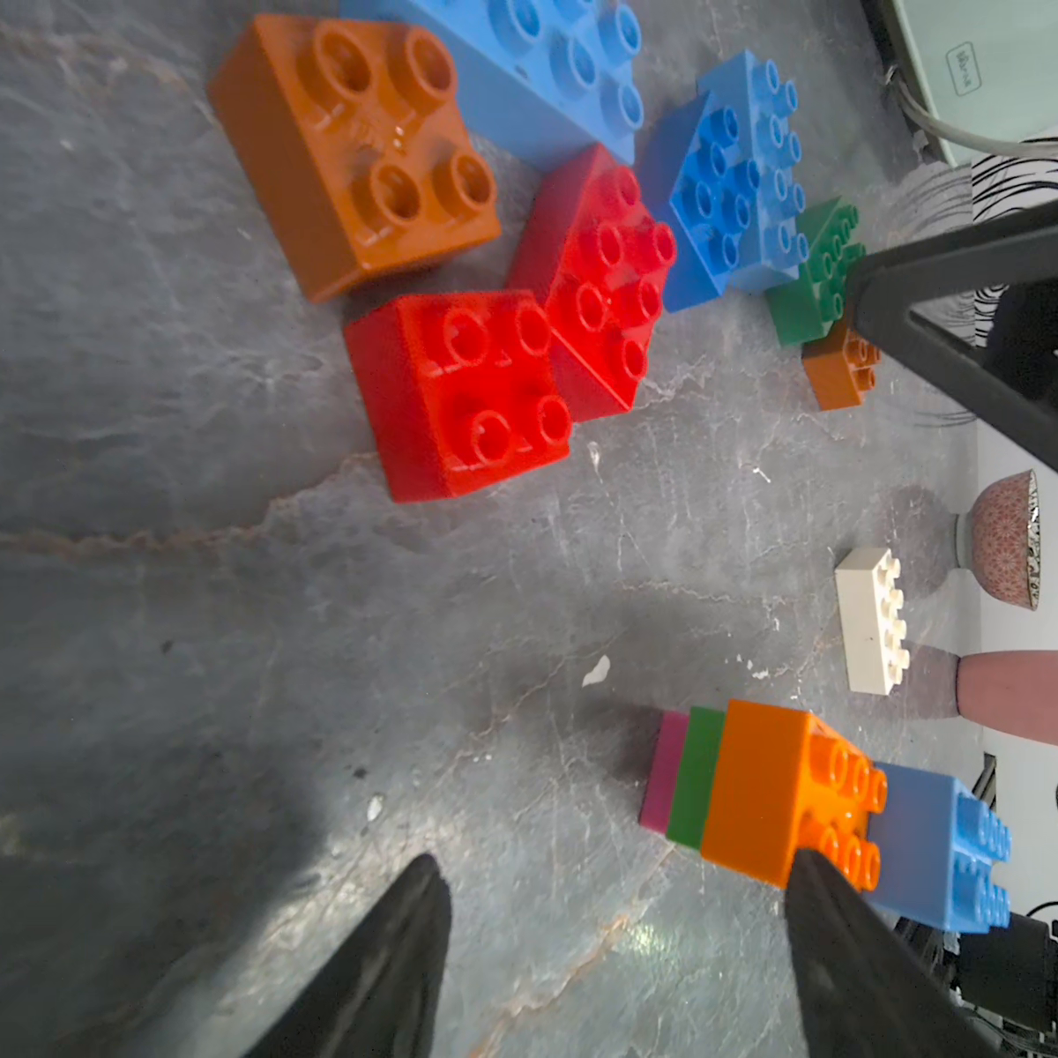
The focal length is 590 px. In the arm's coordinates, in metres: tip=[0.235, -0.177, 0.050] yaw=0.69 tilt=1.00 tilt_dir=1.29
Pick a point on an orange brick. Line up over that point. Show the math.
Orange brick: at (774, 786)
Spot straight below the gripper: (450, 802)
Error right in the picture ≈ 0.042 m
Error up in the picture ≈ 0.002 m
Picture right, in the arm's axes = (cos(yaw), sin(yaw)) = (cos(0.69), sin(0.69)) = (0.771, 0.637)
Picture up, in the arm's axes = (-sin(yaw), cos(yaw)) = (-0.637, 0.771)
Move = error right × picture right + error up × picture up = 0.042 × (0.771, 0.637) + 0.002 × (-0.637, 0.771) = (0.031, 0.028) m
New position = tip + move = (0.235, -0.177) + (0.031, 0.028) = (0.266, -0.149) m
Length of the move = √(0.031² + 0.028²) = 0.042 m
Lined up before moving (within 0.02 m)? 0.042 ≥ 0.02, so no
